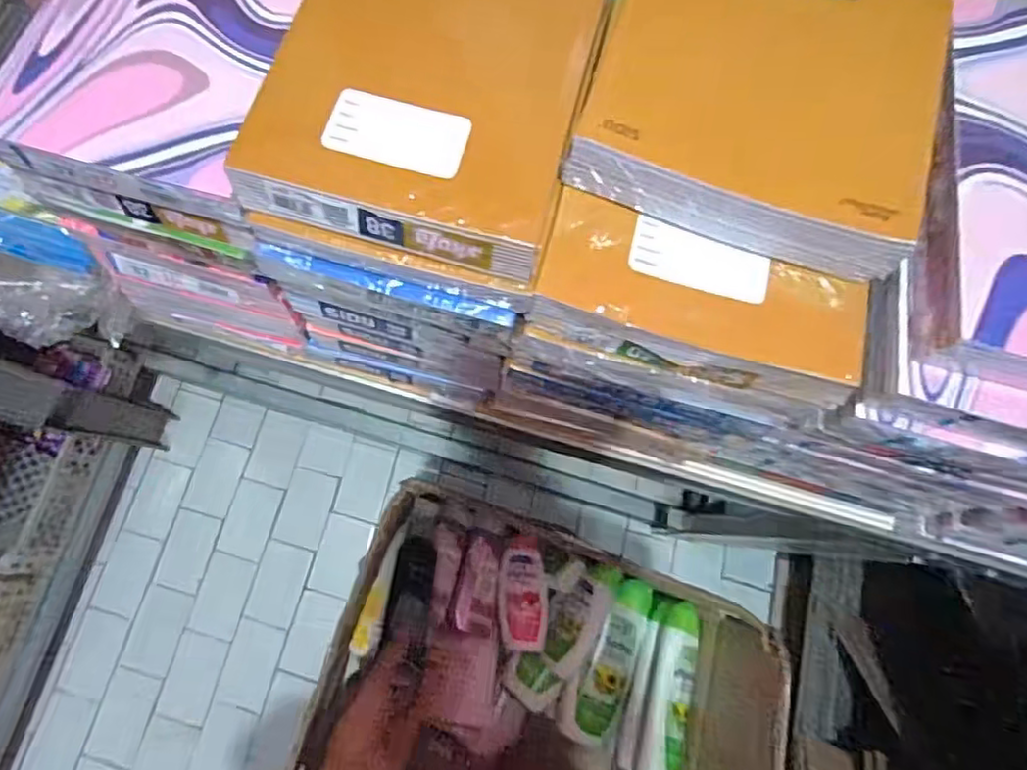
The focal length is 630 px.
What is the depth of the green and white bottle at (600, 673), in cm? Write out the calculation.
Opposite edges: (641, 580), (573, 743)
Actual span ≈ 18.7 cm
Span in the image = √((641 - 573)² + (743 - 580)²) = 177 px
Distance from the camera = focal length × actual span / span in the image = 630 × 18.7 / 177 = 66.6 cm
